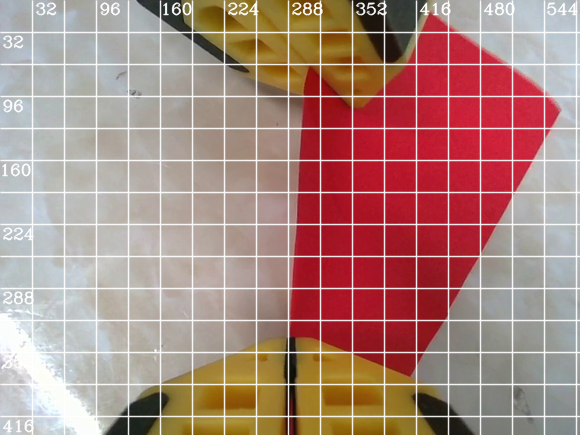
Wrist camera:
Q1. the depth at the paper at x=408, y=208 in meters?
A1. 0.132

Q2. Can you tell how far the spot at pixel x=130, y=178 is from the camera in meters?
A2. 0.127

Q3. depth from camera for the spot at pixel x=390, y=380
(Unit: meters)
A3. 0.068

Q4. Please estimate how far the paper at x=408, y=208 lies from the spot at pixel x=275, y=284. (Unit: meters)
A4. 0.056

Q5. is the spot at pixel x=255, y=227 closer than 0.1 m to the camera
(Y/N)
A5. N

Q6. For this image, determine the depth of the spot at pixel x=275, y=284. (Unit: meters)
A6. 0.123

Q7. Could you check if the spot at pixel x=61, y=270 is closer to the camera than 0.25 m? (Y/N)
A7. Y

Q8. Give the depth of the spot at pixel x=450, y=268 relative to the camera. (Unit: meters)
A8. 0.131

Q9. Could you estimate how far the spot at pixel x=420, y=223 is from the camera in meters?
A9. 0.132

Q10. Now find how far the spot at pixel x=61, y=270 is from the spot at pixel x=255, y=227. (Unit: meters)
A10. 0.065

